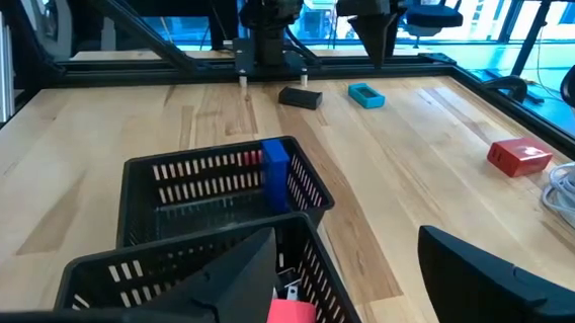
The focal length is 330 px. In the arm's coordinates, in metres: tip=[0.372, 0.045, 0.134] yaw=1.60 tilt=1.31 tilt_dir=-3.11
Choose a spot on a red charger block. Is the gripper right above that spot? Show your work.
Red charger block: pixel (521, 156)
Where the gripper would land: below the picture
Error right in the picture ~ 0.225 m
Error up in the picture ~ 0.254 m
Picture right, in the arm's axes = (cos(yaw), sin(yaw)) = (cos(1.60), sin(1.60)) = (-0.029, 1.000)
Picture up, in the arm's axes = (-sin(yaw), cos(yaw)) = (-1.000, -0.029)
Move = error right * picture right + error up * picture up = 0.225 * (-0.029, 1.000) + 0.254 * (-1.000, -0.029) = (-0.261, 0.218) m
Target = tip + move = (0.372, 0.045) + (-0.261, 0.218) = (0.111, 0.263) m
Length of the move = sqrt((-0.261)**2 + 0.218**2) = 0.340 m
Lined up (within 0.02 m)? 0.340 >= 0.02, so no
